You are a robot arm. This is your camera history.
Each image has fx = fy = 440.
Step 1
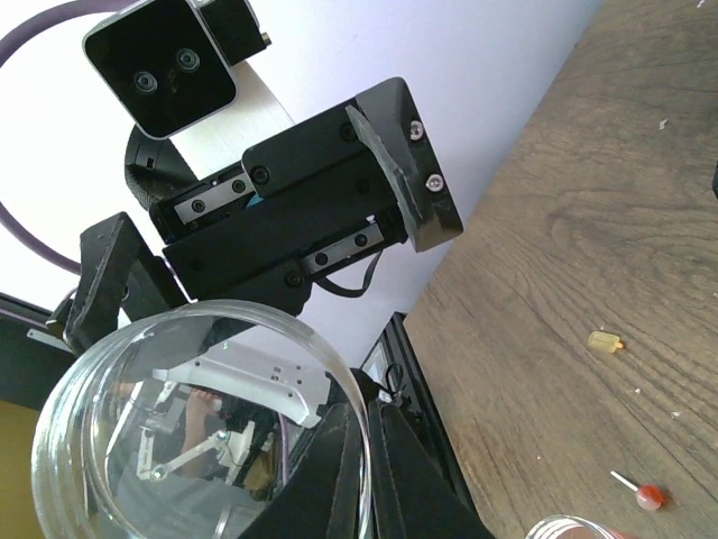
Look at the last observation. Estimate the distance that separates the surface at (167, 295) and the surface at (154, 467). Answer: 0.087 metres.
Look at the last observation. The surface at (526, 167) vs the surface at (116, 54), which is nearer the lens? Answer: The surface at (116, 54).
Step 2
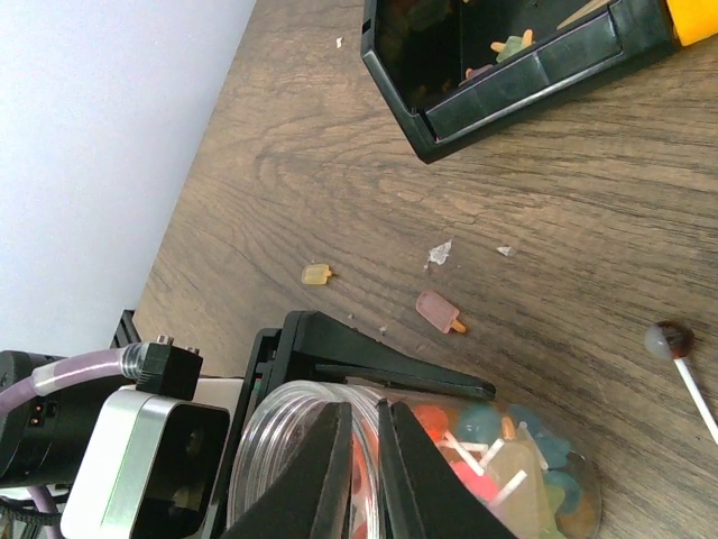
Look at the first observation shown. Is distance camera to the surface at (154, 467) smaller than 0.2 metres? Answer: Yep.
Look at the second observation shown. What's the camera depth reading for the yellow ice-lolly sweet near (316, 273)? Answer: 0.333 metres.
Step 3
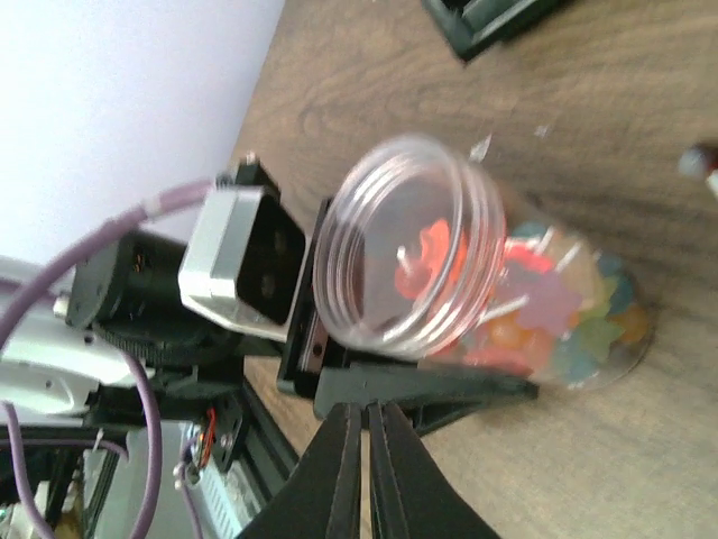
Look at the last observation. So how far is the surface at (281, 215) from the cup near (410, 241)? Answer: 0.055 metres.
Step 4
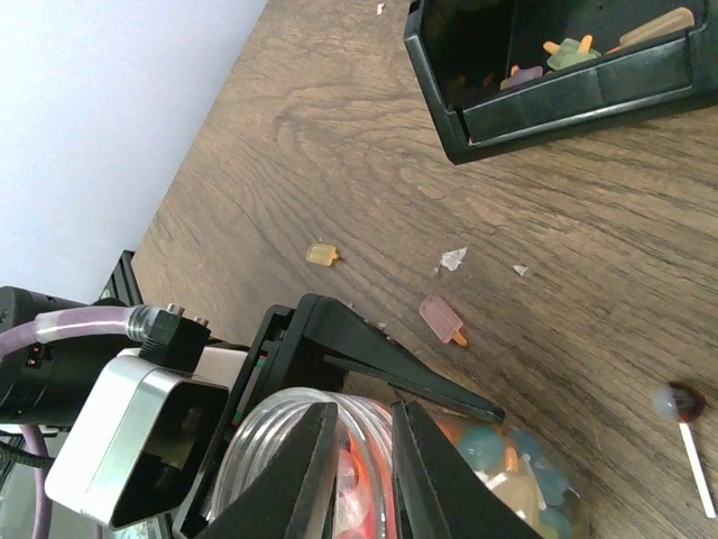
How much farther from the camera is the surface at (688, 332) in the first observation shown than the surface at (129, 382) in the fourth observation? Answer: 0.193 metres.
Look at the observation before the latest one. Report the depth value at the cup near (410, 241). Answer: 0.133 metres.
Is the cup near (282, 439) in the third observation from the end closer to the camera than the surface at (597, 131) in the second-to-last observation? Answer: Yep.
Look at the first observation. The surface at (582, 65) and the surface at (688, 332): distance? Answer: 0.453 metres.
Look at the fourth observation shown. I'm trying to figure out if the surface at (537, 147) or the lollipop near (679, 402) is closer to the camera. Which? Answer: The lollipop near (679, 402).
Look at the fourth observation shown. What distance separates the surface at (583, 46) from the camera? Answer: 0.214 metres.
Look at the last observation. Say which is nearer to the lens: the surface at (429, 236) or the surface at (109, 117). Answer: The surface at (429, 236).
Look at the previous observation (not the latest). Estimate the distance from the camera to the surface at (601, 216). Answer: 0.201 metres.
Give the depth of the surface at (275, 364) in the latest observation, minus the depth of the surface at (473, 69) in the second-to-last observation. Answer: -0.117 metres.
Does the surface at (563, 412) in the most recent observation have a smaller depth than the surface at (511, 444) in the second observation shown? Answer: Nope.
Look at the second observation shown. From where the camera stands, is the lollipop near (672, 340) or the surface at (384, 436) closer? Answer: The surface at (384, 436).
